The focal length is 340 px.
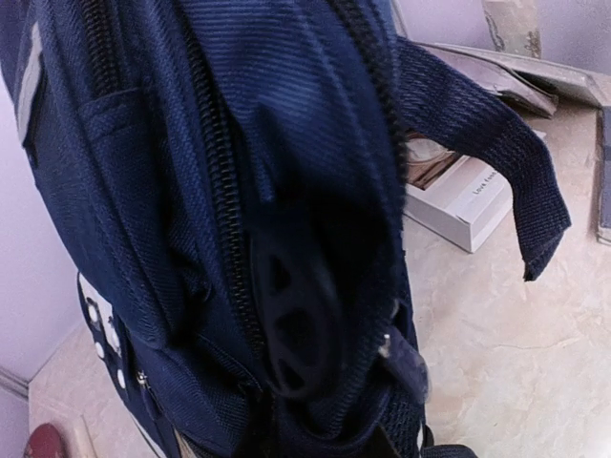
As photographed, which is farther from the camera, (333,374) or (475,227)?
(475,227)

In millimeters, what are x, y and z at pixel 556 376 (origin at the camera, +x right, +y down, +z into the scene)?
(188, 110, 188)

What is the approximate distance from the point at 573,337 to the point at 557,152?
228mm

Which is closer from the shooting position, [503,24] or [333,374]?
[333,374]

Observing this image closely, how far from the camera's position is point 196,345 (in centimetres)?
7.6

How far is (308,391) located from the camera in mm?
55

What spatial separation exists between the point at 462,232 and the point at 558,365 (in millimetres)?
147

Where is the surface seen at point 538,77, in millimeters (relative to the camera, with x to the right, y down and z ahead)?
(258, -169, 286)

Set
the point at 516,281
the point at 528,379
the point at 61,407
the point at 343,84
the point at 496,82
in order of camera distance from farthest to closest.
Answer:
the point at 61,407
the point at 496,82
the point at 516,281
the point at 528,379
the point at 343,84

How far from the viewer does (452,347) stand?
24.5 cm

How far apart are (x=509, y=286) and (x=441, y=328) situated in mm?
71

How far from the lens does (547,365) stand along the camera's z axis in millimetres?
196

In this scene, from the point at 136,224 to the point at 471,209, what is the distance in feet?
0.93

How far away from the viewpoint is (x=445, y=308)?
0.27 m

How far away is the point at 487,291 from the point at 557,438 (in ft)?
0.46

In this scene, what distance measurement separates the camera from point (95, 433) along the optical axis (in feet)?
1.08

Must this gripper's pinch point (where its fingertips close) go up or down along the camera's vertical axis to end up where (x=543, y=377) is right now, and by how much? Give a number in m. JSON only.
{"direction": "down", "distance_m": 0.061}

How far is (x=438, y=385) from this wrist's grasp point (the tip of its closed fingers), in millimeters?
184

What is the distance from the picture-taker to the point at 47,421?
379mm

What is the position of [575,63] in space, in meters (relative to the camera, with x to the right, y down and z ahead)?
(0.506, -0.313, 0.436)

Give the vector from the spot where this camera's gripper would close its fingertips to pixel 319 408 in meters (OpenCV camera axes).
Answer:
(0.001, -0.018, -0.038)

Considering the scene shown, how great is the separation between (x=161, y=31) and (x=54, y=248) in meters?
0.60

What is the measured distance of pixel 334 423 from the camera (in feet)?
0.19

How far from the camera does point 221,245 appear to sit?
0.197 feet

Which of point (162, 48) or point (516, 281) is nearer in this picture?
point (162, 48)

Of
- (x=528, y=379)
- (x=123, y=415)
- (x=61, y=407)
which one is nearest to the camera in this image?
(x=528, y=379)

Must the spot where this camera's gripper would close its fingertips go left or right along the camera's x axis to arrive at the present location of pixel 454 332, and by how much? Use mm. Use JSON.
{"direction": "right", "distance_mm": 122}
